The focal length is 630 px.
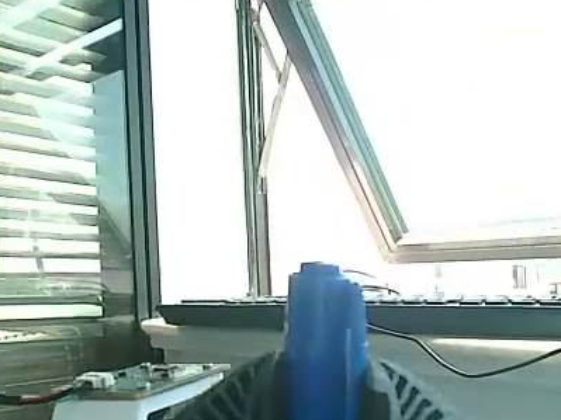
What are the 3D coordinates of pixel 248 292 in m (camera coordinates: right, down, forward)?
(-0.043, 0.111, 0.855)

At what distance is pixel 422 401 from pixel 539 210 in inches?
31.35

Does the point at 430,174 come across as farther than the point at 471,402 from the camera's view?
Yes

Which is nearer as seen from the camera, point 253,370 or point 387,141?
point 253,370

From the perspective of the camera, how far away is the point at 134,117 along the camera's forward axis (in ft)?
2.511

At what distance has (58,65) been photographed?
29.40 inches

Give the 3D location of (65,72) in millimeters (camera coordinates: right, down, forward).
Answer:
(-235, -151, 751)

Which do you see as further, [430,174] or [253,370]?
[430,174]

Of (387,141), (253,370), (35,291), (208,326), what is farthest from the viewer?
(387,141)

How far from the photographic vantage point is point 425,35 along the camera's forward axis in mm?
848

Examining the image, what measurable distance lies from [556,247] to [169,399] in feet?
2.495

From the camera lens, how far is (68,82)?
0.754 meters

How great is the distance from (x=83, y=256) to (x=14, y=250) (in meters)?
0.072

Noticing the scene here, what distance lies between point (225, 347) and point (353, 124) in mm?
440

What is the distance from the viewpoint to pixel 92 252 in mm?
762

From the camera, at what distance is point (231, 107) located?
85.5 centimetres

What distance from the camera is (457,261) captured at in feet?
3.079

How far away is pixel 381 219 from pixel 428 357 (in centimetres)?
53.6

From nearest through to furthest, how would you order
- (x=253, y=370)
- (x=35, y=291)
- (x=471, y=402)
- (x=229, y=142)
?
(x=253, y=370) < (x=471, y=402) < (x=35, y=291) < (x=229, y=142)

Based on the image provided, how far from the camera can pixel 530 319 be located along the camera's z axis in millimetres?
414

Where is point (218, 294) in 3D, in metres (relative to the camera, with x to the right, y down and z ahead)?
(-0.079, 0.109, 0.824)

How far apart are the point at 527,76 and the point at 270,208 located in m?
0.380

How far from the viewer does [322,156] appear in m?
0.964
